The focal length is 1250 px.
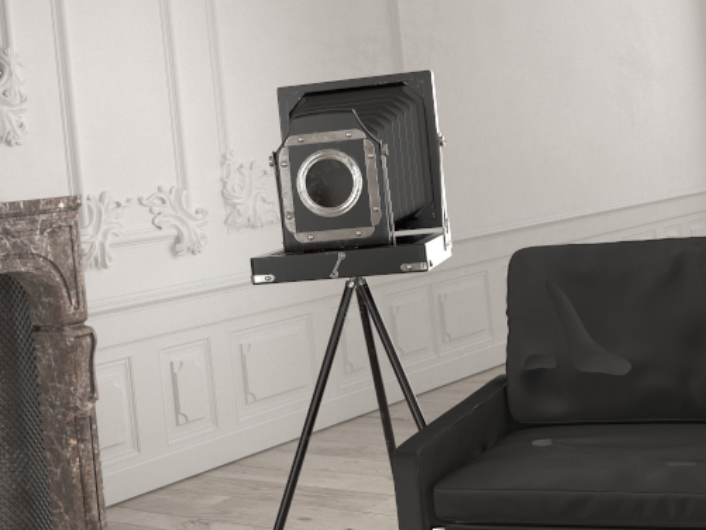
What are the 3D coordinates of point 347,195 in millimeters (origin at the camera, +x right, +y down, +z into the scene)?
(-16, -198, 3506)

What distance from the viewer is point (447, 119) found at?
7036 mm

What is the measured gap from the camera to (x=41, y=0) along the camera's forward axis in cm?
478

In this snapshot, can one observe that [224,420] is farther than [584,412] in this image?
Yes

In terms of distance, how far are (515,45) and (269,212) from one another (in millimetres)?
2611

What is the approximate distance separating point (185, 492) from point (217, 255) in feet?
3.45

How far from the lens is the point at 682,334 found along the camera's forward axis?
336cm

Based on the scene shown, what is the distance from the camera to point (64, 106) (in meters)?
4.85

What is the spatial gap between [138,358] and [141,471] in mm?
453

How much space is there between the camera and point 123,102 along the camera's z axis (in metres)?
5.11

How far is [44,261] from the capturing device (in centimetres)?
420

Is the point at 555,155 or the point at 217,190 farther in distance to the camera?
the point at 555,155

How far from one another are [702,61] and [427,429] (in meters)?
7.72

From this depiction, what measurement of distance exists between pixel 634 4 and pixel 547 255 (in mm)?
5997

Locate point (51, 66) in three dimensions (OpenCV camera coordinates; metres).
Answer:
(-1.18, -0.77, 4.81)

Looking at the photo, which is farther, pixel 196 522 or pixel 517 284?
pixel 196 522

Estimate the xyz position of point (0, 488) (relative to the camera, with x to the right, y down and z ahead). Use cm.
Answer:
(-126, 79, 449)

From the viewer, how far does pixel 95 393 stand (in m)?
4.35

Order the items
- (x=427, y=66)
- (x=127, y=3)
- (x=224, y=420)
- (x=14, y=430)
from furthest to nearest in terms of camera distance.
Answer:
(x=427, y=66) > (x=224, y=420) > (x=127, y=3) > (x=14, y=430)

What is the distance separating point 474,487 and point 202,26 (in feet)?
10.5

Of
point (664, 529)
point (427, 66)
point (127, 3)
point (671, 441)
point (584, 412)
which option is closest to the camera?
point (664, 529)

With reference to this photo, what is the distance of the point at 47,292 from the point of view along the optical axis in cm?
426

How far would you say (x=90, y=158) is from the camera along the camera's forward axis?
4.97m
